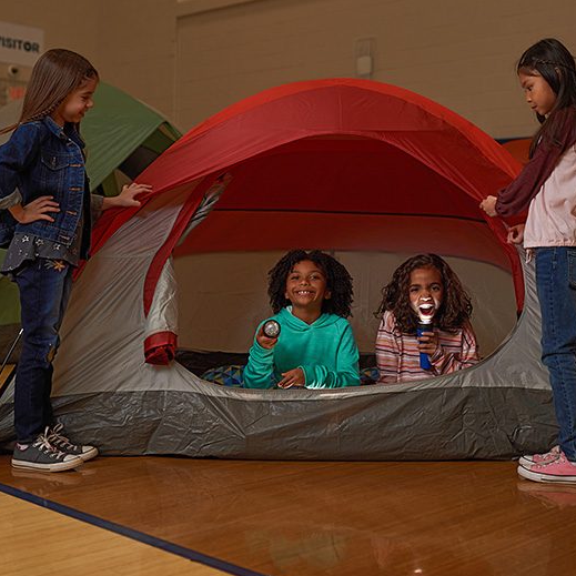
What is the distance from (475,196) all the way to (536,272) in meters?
0.32

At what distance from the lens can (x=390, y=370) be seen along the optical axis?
8.55ft

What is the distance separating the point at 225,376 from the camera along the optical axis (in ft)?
9.40

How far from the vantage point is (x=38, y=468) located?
2172 mm

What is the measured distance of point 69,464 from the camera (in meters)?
2.16

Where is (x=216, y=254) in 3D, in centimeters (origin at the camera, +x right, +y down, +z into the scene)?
(-26, -12, 335)

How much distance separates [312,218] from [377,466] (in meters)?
1.35

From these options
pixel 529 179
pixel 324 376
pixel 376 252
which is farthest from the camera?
pixel 376 252

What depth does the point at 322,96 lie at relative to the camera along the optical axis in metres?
2.35

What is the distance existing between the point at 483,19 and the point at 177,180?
3.57 meters

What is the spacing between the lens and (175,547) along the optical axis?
1607 millimetres

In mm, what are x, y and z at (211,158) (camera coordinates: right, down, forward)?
(-199, -337, 2354)

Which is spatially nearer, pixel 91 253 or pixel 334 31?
pixel 91 253

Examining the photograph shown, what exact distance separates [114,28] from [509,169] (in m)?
5.62

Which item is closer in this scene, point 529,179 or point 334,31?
point 529,179

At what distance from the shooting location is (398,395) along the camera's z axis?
89.4 inches

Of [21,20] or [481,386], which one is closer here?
[481,386]

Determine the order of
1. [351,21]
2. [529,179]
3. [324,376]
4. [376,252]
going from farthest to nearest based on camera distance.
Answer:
[351,21]
[376,252]
[324,376]
[529,179]

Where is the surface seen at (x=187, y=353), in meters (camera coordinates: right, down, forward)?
(-0.37, 0.24, 3.32)

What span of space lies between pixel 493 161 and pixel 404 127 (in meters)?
0.25

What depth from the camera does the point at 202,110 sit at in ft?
22.2

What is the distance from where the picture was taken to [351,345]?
2634 millimetres

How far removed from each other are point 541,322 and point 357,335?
1.19m
